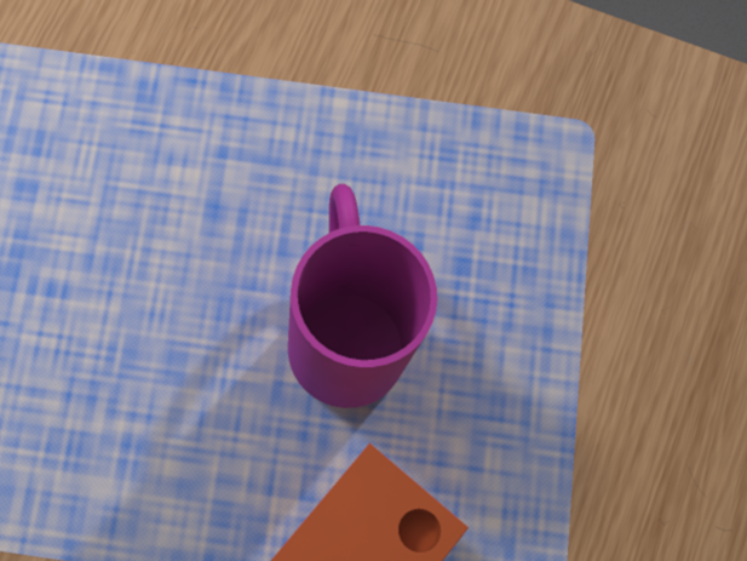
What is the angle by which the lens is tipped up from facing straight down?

17 degrees

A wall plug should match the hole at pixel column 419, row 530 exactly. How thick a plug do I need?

20 mm

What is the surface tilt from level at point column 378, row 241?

90 degrees

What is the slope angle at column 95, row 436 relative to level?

0 degrees

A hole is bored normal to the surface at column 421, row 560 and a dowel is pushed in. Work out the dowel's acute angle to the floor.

90 degrees

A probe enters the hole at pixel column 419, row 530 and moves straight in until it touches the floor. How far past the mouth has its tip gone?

14 mm

